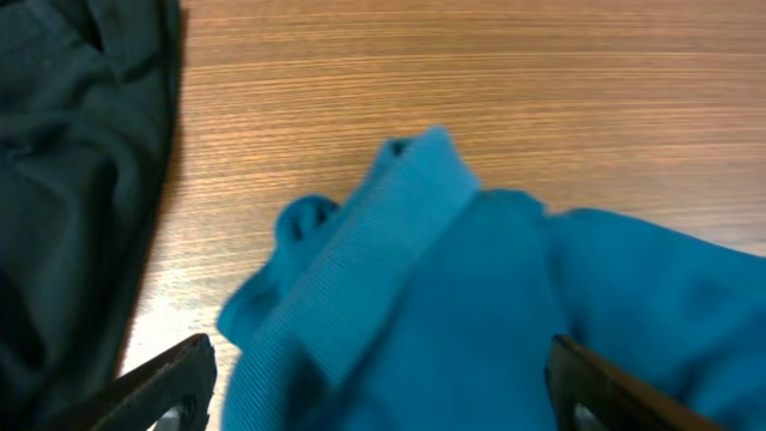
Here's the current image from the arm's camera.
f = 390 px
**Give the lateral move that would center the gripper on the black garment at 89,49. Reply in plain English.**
Approximately 5.9 inches to the left.

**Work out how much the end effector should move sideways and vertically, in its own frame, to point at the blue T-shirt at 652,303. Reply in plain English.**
Move the gripper 5.0 inches to the right and 1.7 inches down.

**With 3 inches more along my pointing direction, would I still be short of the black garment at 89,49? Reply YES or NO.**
YES

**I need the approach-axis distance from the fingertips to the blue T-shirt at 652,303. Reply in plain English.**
Close to 2.9 inches.

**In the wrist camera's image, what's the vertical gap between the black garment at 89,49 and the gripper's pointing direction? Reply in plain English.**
Roughly 2.5 inches up.

